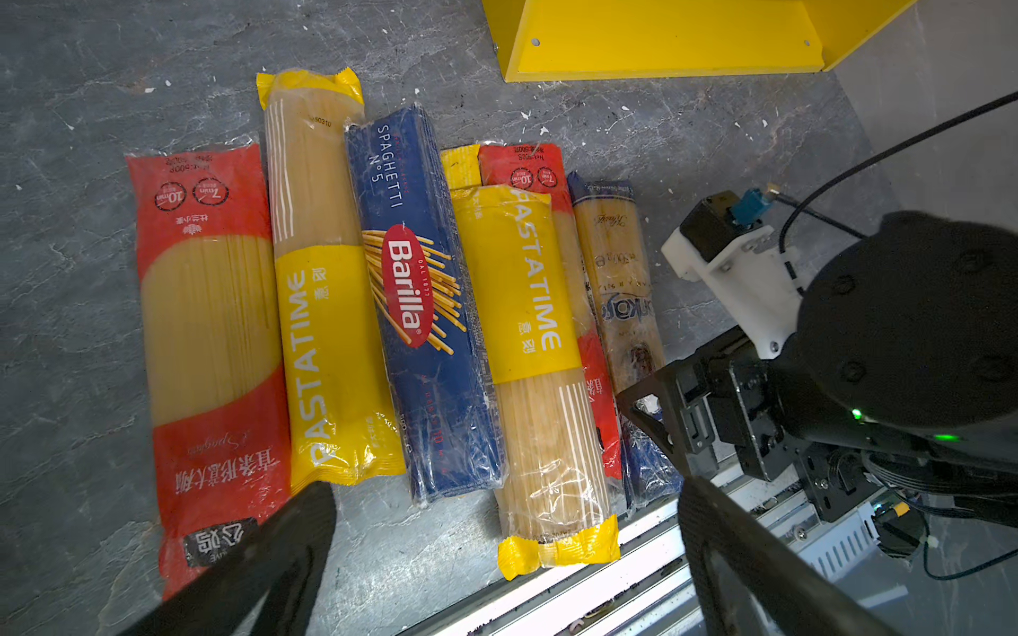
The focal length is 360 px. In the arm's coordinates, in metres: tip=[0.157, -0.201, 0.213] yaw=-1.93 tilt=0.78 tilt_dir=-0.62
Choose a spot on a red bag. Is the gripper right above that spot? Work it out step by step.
Red bag: pixel (209, 330)
Going straight down, the gripper lands at: (452, 454)
Offset right in the image: about -0.159 m
Offset up in the image: about 0.074 m
Image right, in the arm's axes = (cos(yaw), sin(yaw)) = (cos(-1.93), sin(-1.93)) = (-0.352, -0.936)
Image up, in the arm's axes = (-sin(yaw), cos(yaw)) = (0.936, -0.352)
Move = offset right * image right + offset up * image up = -0.159 * (-0.352, -0.936) + 0.074 * (0.936, -0.352) = (0.125, 0.123) m
Target = tip + move = (0.157, -0.201) + (0.125, 0.123) = (0.282, -0.078) m
Distance to move = sqrt(0.125^2 + 0.123^2) = 0.175 m
Lined up (within 0.02 m)? 0.175 >= 0.02, so no
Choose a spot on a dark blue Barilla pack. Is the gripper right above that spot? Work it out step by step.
Dark blue Barilla pack: pixel (425, 308)
Going straight down, the gripper lands at: (452, 454)
Offset right in the image: about -0.020 m
Offset up in the image: about 0.085 m
Image right, in the arm's axes = (cos(yaw), sin(yaw)) = (cos(-1.93), sin(-1.93)) = (-0.352, -0.936)
Image up, in the arm's axes = (-sin(yaw), cos(yaw)) = (0.936, -0.352)
Move = offset right * image right + offset up * image up = -0.020 * (-0.352, -0.936) + 0.085 * (0.936, -0.352) = (0.087, -0.011) m
Target = tip + move = (0.157, -0.201) + (0.087, -0.011) = (0.244, -0.212) m
Distance to move = sqrt(0.087^2 + (-0.011)^2) = 0.088 m
Lined up (within 0.02 m)? 0.088 >= 0.02, so no
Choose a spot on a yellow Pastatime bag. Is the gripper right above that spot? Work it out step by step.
Yellow Pastatime bag: pixel (324, 330)
Going straight down, the gripper lands at: (452, 454)
Offset right in the image: about -0.088 m
Offset up in the image: about 0.076 m
Image right, in the arm's axes = (cos(yaw), sin(yaw)) = (cos(-1.93), sin(-1.93)) = (-0.352, -0.936)
Image up, in the arm's axes = (-sin(yaw), cos(yaw)) = (0.936, -0.352)
Move = offset right * image right + offset up * image up = -0.088 * (-0.352, -0.936) + 0.076 * (0.936, -0.352) = (0.102, 0.056) m
Target = tip + move = (0.157, -0.201) + (0.102, 0.056) = (0.259, -0.145) m
Distance to move = sqrt(0.102^2 + 0.056^2) = 0.116 m
Lined up (within 0.02 m)? 0.116 >= 0.02, so no
